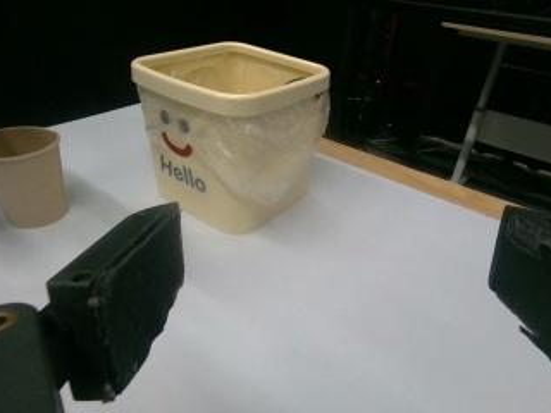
proximity winner the spot at (97, 140) vs the spot at (398, 205): the spot at (398, 205)
the spot at (322, 215) to the cup at (16, 176) dist: 11.8 in
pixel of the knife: no knife visible
